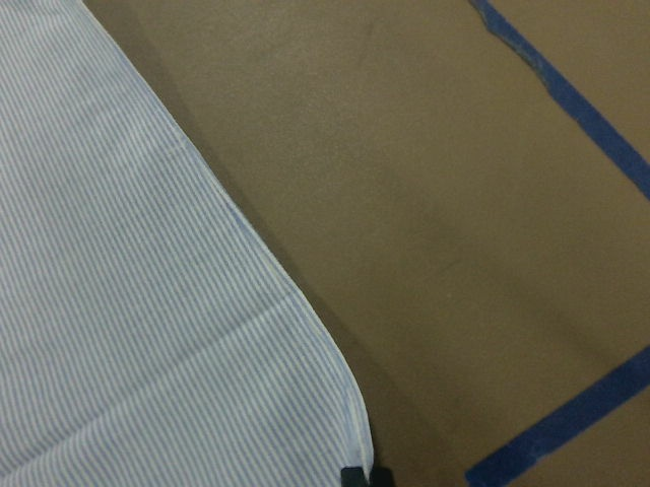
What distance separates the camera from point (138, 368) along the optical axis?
181mm

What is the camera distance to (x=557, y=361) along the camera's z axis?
16.5 centimetres

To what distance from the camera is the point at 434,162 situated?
0.193 metres

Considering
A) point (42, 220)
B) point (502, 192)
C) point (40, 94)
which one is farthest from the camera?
point (40, 94)

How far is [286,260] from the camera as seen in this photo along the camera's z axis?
189mm

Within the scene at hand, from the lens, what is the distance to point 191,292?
0.187 meters

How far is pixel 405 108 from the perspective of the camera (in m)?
0.202

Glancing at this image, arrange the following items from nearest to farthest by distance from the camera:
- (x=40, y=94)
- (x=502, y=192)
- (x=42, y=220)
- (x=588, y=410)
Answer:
(x=588, y=410)
(x=502, y=192)
(x=42, y=220)
(x=40, y=94)

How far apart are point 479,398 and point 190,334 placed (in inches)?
4.32

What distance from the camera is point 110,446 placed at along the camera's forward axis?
0.567 feet

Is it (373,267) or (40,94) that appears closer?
(373,267)

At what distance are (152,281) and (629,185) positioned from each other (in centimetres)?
19.1

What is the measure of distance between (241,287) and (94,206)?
0.077 meters

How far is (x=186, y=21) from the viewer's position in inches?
9.14

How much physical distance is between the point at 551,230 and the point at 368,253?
0.070m

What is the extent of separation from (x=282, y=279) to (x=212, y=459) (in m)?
0.069

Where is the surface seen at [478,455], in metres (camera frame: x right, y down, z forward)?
(0.052, 0.073, 0.160)

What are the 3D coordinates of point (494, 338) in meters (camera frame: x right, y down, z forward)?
(0.061, 0.035, 0.170)

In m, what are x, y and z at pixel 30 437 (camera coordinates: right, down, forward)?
(-0.112, 0.075, 0.178)

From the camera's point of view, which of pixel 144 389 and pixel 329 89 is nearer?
pixel 144 389

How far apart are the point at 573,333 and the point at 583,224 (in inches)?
1.64

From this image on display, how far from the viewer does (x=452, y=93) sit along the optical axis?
7.94 inches

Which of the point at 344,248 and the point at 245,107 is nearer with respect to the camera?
the point at 344,248
